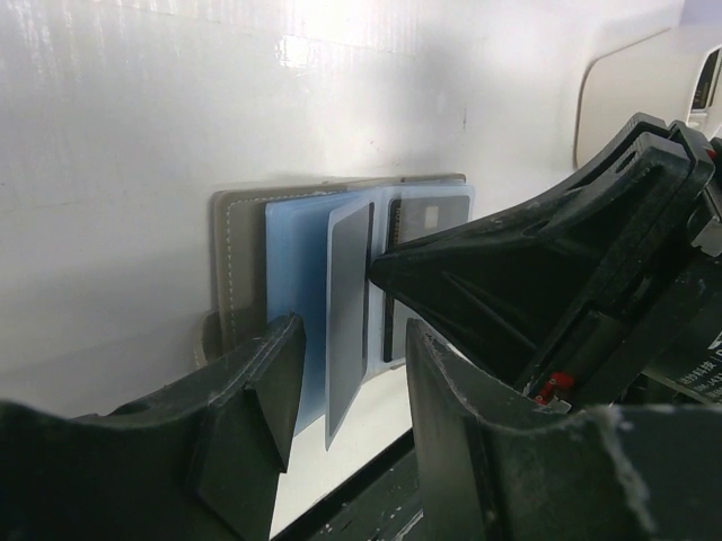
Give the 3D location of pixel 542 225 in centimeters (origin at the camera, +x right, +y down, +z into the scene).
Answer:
(6.0, -1.7, 14.9)

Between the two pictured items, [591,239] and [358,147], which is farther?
[358,147]

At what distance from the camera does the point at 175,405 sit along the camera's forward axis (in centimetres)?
7.5

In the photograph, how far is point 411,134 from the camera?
0.682ft

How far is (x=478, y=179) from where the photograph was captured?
0.27 m

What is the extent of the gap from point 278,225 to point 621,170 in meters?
0.11

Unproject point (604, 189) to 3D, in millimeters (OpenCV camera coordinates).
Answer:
(69, -25, 126)

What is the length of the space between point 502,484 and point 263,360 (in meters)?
0.07

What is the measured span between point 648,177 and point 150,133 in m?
0.14

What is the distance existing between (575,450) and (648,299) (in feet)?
0.39

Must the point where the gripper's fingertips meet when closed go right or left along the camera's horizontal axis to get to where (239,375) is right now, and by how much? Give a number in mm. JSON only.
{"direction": "left", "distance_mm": 22}

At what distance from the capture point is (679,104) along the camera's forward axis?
1.020ft

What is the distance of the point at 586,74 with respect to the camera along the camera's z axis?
35.7cm

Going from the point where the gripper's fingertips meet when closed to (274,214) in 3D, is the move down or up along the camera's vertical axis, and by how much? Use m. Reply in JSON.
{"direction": "up", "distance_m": 0.036}

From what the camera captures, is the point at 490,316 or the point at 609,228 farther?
the point at 490,316

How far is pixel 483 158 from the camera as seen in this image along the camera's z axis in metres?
0.27

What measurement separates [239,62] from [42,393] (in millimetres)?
110

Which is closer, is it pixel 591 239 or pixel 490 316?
pixel 591 239

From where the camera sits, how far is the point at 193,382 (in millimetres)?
88

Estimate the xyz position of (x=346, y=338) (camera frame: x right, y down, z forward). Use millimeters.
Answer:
(-8, 27, 188)

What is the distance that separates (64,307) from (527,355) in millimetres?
152

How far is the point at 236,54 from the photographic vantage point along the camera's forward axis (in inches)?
5.29

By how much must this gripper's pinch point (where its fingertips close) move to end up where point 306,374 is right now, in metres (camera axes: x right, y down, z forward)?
(-0.019, 0.024, 0.027)

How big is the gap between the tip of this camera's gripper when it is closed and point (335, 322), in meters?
0.03

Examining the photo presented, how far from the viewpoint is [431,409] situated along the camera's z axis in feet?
0.26

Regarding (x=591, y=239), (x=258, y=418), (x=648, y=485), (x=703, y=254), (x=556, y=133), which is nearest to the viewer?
(x=648, y=485)

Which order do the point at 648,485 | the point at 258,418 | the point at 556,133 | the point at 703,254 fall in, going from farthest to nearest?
the point at 556,133 > the point at 703,254 > the point at 258,418 > the point at 648,485
